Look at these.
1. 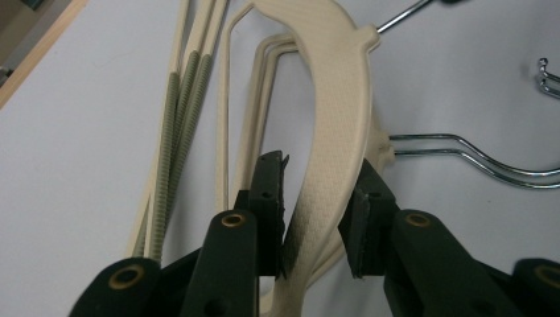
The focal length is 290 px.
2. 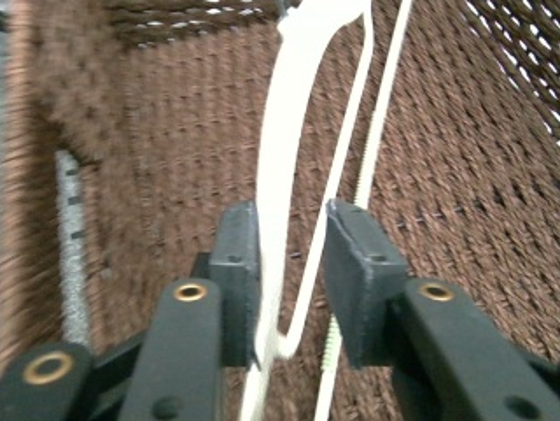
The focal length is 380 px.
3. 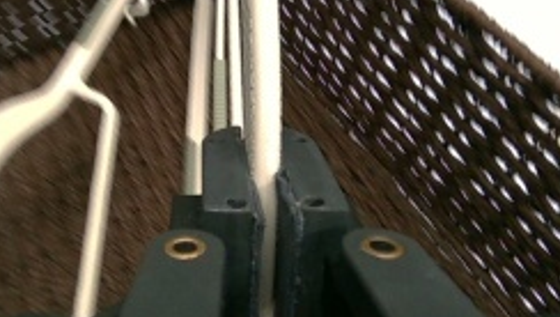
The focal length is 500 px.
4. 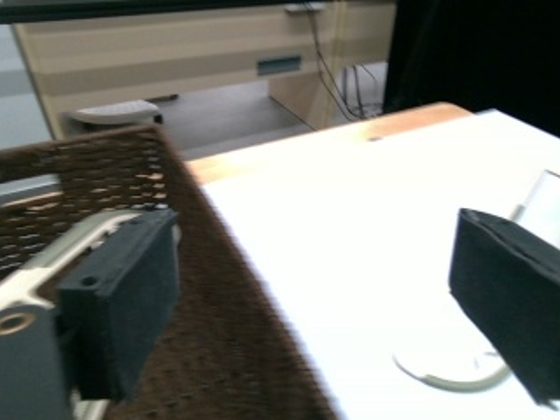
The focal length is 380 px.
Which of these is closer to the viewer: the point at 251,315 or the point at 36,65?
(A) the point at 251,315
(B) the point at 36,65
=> A
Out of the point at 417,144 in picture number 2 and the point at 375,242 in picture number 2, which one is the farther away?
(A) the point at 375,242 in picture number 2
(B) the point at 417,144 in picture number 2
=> B
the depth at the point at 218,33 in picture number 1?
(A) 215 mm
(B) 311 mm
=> A
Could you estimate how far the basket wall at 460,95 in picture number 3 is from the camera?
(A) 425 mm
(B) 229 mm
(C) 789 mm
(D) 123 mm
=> B
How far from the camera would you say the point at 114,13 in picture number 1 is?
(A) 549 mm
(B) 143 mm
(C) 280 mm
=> C
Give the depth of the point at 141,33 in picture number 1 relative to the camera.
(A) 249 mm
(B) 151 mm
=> A
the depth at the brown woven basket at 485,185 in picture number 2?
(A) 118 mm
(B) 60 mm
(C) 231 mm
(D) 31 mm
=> C
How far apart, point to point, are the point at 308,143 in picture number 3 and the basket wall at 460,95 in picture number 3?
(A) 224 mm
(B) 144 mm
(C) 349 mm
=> B
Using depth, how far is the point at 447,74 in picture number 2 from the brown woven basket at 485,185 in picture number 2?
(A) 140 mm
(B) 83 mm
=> B
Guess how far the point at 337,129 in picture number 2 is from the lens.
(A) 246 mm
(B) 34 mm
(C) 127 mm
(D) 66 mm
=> A
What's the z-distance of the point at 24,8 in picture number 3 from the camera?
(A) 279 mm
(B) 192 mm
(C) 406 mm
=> A
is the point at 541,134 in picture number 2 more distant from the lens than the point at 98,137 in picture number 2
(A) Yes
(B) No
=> A
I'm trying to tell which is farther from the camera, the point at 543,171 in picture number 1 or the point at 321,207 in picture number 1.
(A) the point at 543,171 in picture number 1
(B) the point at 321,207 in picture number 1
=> A
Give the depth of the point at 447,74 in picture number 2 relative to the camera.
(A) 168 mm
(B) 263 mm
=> B
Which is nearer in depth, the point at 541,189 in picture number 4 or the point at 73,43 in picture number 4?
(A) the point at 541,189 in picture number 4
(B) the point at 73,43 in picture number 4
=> A
